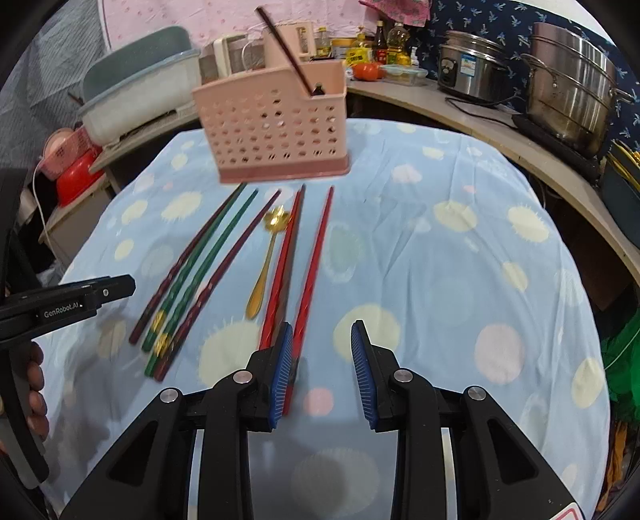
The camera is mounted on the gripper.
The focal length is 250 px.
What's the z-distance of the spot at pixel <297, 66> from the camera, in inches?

Around 7.4 in.

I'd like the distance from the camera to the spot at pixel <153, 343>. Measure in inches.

Around 6.6 in.

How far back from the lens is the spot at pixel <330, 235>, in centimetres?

Around 23.4 cm.

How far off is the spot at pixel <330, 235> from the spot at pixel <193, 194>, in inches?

Around 8.7 in.

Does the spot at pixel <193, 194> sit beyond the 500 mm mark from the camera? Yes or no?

No.

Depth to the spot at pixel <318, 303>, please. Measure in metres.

Around 0.189 m.

